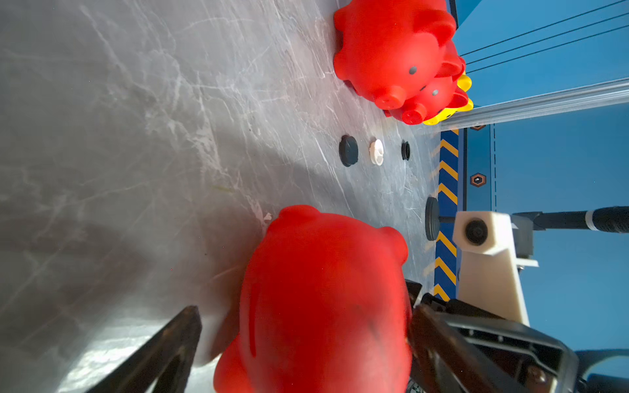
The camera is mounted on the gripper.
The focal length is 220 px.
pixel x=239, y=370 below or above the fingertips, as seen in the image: below
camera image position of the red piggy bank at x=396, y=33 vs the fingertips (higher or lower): higher
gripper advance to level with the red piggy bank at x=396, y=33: 6.7 inches
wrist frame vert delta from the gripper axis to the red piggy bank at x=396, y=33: up: 4.6 inches
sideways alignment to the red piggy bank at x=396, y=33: right: 3.1 inches
